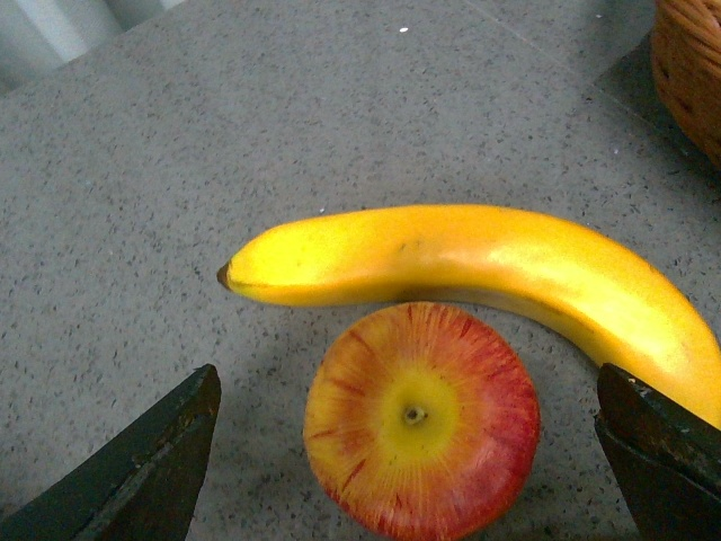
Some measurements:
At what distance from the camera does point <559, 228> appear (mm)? The camera is 160 millimeters from point <559, 228>.
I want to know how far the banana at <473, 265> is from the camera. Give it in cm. Approximately 15.8 centimeters.
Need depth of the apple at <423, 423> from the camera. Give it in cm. About 11.1 centimeters.
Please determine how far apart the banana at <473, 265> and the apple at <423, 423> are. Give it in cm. 6.7 centimeters or so.
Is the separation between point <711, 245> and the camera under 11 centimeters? no
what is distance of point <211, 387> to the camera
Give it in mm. 95 millimeters.
